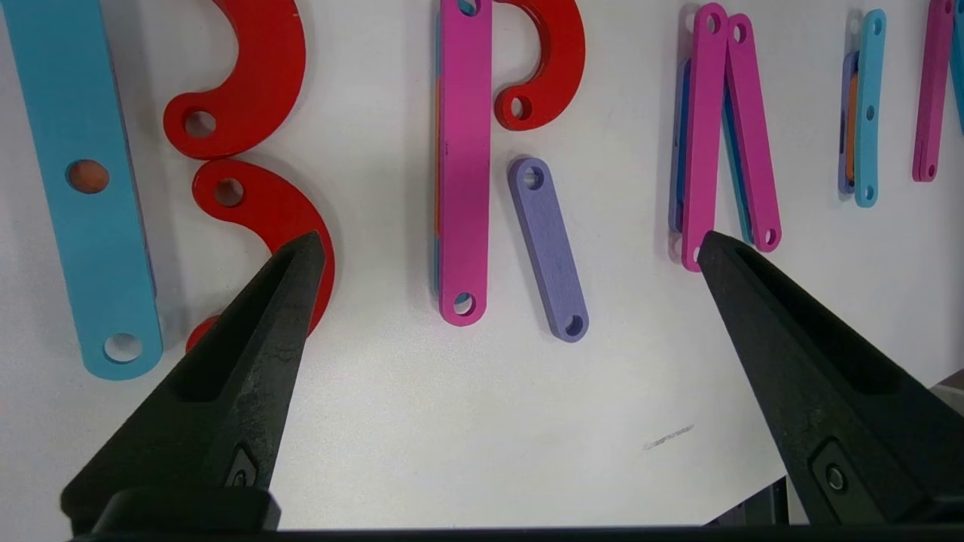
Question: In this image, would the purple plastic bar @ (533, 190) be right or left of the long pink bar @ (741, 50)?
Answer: left

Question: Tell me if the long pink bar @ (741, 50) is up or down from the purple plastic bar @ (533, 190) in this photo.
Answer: up

